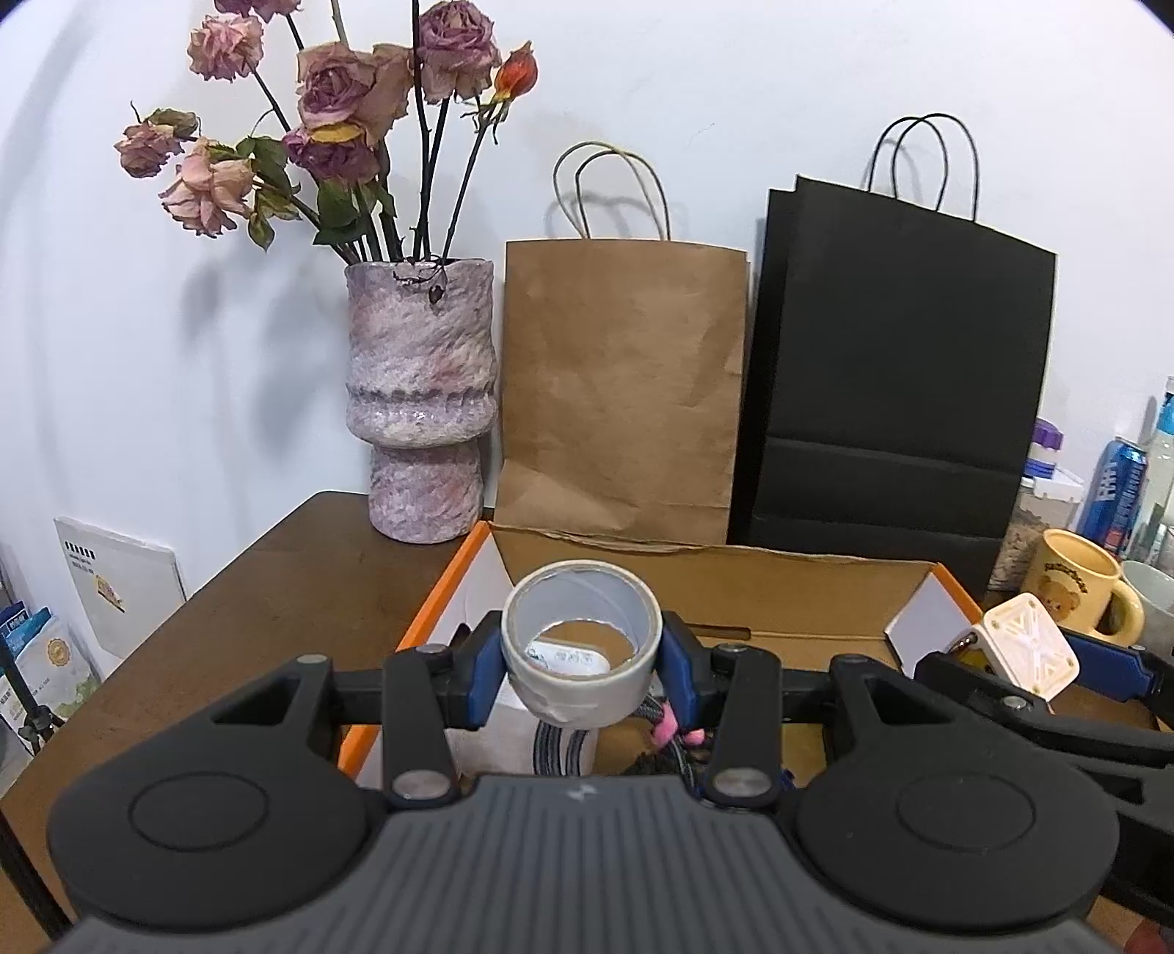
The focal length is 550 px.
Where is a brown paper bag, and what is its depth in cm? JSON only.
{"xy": [621, 362], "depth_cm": 44.0}
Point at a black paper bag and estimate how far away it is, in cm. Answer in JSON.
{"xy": [902, 323], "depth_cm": 35.2}
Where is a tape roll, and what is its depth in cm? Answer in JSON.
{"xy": [572, 591], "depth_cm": 15.9}
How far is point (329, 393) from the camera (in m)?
0.552
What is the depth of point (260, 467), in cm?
60.1
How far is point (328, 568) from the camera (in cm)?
42.3
